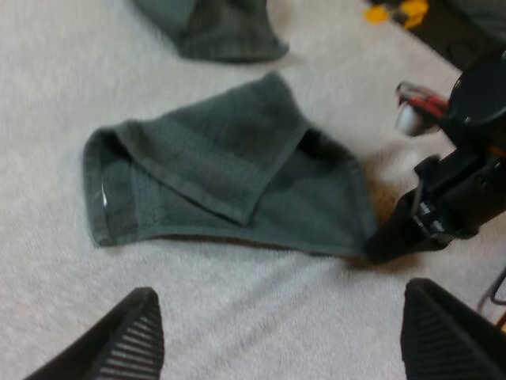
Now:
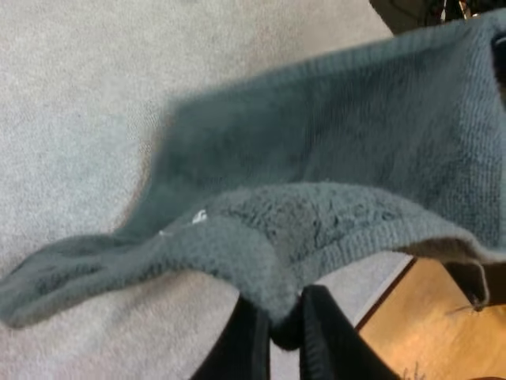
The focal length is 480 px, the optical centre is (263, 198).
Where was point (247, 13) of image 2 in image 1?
[320, 73]
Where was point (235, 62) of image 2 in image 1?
[313, 111]
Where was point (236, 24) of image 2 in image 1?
[311, 82]
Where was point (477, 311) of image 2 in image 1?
out of view
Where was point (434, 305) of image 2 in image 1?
out of view
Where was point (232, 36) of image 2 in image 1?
[308, 92]
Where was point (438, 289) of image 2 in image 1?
out of view
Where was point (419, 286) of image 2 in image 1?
out of view
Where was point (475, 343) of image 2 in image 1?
out of view
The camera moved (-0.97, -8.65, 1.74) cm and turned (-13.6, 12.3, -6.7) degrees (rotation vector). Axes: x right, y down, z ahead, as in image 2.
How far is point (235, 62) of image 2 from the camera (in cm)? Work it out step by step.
Same point in image 1: (313, 111)
Lens distortion: small
Without the rotation = (313, 111) rotated by (13.6, -12.3, 6.7) degrees = (227, -13)
Parallax in y = -13 - 62 = -75 px
Pixels from centre = -13 - 198 = -211 px
Depth = (focal length · move down - pixels from centre · move ahead) / parallax = (480 · (-8.65) - (-211) · 1.74) / (-75) = (-4152 - (-367.14)) / (-75) = -3784.86 / (-75) = 50.5 cm
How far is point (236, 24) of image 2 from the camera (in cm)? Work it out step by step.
Same point in image 1: (311, 82)
Lens distortion: small
Without the rotation = (311, 82) rotated by (13.6, -12.3, 6.7) degrees = (229, -47)
Parallax in y = -47 - 24 = -71 px
Pixels from centre = -47 - 198 = -245 px
Depth = (focal length · move down - pixels from centre · move ahead) / parallax = (480 · (-8.65) - (-245) · 1.74) / (-71) = (-4152 - (-426.3)) / (-71) = -3725.7 / (-71) = 52.5 cm
